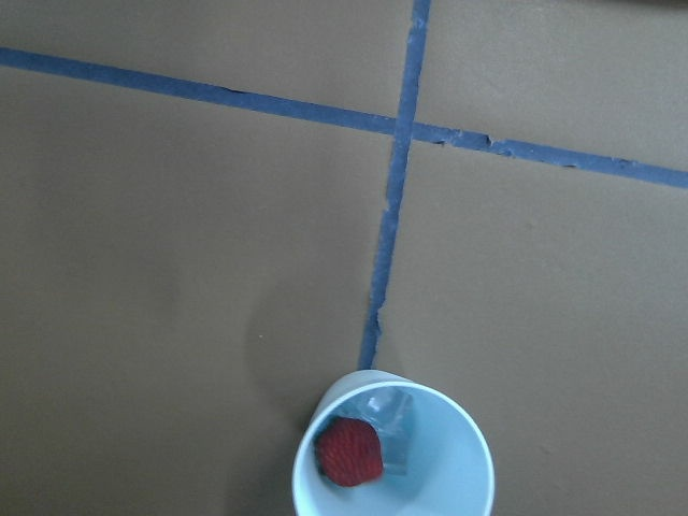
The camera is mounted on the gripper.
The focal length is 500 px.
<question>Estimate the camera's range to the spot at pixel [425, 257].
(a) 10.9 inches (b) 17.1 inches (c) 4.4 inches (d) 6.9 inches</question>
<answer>(a)</answer>
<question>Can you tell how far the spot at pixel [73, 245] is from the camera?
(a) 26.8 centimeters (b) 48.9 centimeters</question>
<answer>(a)</answer>
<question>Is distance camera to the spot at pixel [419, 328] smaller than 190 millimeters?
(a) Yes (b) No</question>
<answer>(b)</answer>
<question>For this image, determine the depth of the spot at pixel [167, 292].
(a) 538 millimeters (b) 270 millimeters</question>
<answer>(b)</answer>
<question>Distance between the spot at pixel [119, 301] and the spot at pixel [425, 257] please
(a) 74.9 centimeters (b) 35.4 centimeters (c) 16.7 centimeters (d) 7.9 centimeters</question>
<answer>(c)</answer>
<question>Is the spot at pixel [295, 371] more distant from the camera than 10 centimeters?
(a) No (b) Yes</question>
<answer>(b)</answer>
